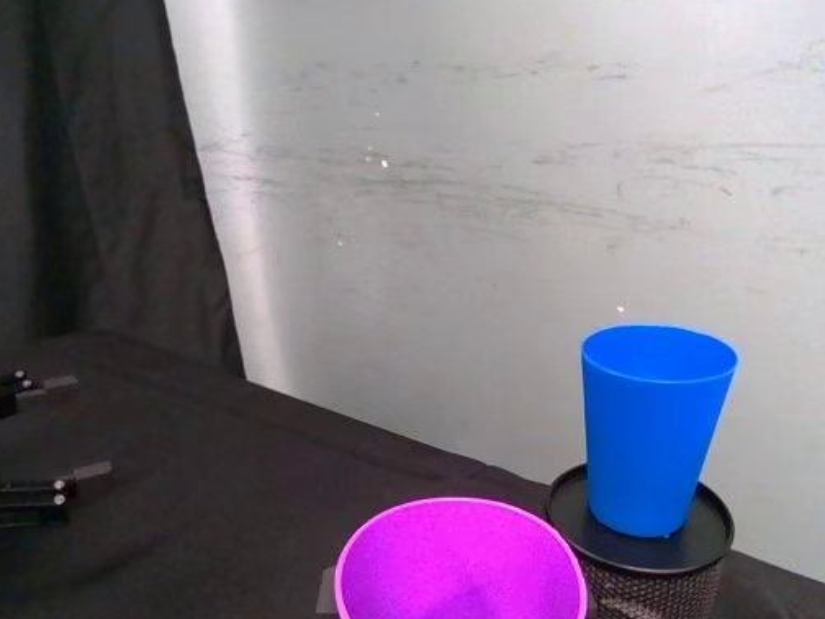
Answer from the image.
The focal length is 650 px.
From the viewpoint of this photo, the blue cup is 24.6 cm away.
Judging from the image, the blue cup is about 9.5 cm long.
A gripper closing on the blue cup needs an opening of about 5.1 cm.
